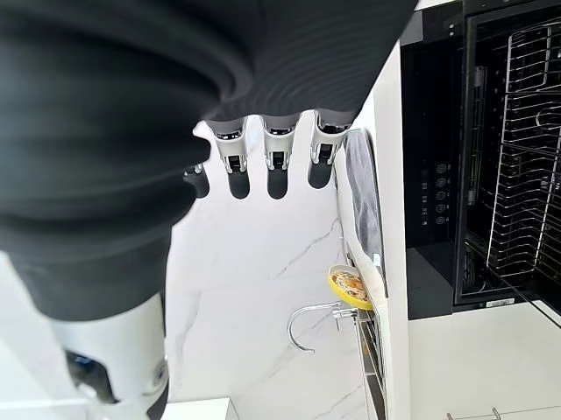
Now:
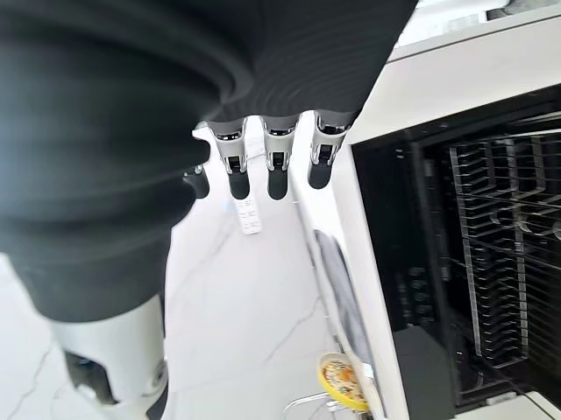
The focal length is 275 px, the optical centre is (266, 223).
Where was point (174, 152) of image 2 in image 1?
on the gripper
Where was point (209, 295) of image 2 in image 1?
[232, 208]
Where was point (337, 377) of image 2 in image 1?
[345, 283]
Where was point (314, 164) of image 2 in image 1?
on the gripper
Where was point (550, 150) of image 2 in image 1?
out of view
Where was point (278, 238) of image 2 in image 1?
[302, 157]
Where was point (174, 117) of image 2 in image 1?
on the gripper
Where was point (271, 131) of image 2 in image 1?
on the gripper
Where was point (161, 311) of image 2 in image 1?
on the gripper
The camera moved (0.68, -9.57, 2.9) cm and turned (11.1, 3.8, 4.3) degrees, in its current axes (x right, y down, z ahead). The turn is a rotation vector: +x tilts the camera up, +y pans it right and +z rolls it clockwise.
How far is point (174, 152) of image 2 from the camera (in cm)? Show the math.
Match in image 1: it moves with the camera, so can't triangulate
Estimated depth ≈ 6.2 cm
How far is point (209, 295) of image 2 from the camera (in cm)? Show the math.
Match in image 1: (232, 208)
Lens distortion: small
Without the rotation = (232, 208) rotated by (-11.1, -3.8, -4.3) degrees = (214, 265)
Disparity in y = 265 − 295 = -30 px
Pixels from centre = 265 − 223 = 42 px
Depth = (focal length × move down − pixels from centre × move ahead) / disparity = (275 × (-9.57) − 42 × 2.9) / (-30) = (-2631.75 − 121.8) / (-30) = -2753.55 / (-30) = 91.8 cm
